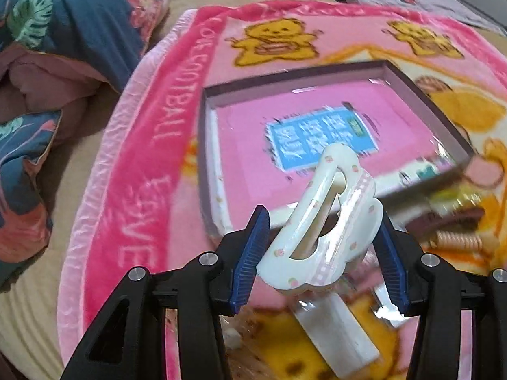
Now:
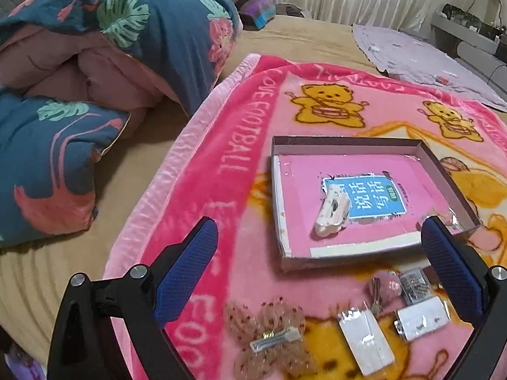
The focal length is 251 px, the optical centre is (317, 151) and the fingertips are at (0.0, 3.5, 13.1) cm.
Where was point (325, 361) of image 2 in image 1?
[286, 364]
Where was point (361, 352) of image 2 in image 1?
[330, 351]
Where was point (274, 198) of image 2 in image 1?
[209, 160]
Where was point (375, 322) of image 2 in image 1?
[345, 308]
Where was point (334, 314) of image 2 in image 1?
[290, 304]
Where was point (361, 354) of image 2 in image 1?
[331, 353]
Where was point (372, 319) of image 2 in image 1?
[341, 304]
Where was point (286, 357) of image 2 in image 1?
[233, 366]
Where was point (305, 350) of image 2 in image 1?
[254, 357]
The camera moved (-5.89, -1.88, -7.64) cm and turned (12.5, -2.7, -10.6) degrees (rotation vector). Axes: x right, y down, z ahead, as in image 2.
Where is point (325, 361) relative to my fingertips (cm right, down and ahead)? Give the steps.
Match in image 1: (286, 364)
Lens distortion: large, but it mostly cancels out here
With the camera's turn undone = (286, 364) rotated by (-12.5, 2.7, 10.6) degrees = (238, 467)
Parallax in y = 467 − 361 = 106 px
Pixels from centre = 467 − 151 = 316 px
Depth = (focal length × move down − pixels from centre × move ahead) ÷ parallax = (251 × (-1.88) − 316 × (-7.64)) ÷ 106 = (-471.88 − (-2414.24)) ÷ 106 = 1942.36 ÷ 106 = 18.3 cm
Right of the camera ≈ 0.7 cm
Down from the camera ≈ 20.7 cm
From the fingertips = (right, down, depth) − fingertips = (0.7, 20.7, 18.3) − (0.0, 3.5, 13.1) = (0.7, 17.2, 5.2) cm
Is that point where the fingertips would close? no
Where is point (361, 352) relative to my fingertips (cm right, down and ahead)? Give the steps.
Match in image 1: (330, 351)
Lens distortion: too large to triangulate
Depth by eye ≈ 19.0 cm
Right of the camera ≈ 4.4 cm
Down from the camera ≈ 20.3 cm
From the fingertips = (right, down, depth) − fingertips = (4.4, 20.3, 19.0) − (0.0, 3.5, 13.1) = (4.4, 16.8, 5.9) cm
Is that point where the fingertips would close? no
